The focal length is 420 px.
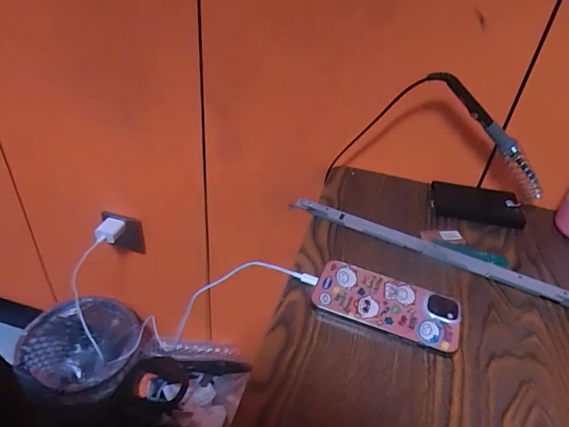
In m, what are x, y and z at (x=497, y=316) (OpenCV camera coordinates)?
(0.221, 0.108, 0.441)

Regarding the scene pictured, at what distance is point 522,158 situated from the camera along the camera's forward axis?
0.514 metres

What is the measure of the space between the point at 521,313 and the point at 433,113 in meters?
0.267

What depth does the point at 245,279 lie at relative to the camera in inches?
42.63

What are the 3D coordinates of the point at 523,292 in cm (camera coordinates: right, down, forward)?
(26.1, 8.6, 46.3)

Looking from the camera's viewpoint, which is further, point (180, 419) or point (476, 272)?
point (180, 419)

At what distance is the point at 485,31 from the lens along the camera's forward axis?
0.493m

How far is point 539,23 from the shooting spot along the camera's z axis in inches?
19.84

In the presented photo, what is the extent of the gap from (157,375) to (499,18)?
89.2 centimetres

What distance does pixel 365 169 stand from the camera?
2.155 ft

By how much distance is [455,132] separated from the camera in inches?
23.19

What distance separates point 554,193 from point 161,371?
0.817 metres

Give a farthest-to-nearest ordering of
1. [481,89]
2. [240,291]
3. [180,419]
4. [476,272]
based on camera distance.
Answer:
[240,291] > [180,419] > [481,89] > [476,272]

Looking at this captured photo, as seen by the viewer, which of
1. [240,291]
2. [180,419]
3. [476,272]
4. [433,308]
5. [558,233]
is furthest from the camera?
[240,291]

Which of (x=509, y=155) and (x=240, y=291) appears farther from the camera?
(x=240, y=291)

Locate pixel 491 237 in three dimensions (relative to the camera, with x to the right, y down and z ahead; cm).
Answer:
(25.9, 3.0, 53.0)

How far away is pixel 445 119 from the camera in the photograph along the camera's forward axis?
22.37 inches

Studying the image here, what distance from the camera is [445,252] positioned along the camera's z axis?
0.501 m

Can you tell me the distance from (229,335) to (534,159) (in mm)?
901

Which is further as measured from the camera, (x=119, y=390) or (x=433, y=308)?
(x=119, y=390)

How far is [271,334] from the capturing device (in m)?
0.411

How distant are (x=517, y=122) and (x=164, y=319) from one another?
902 millimetres

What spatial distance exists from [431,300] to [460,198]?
0.717ft
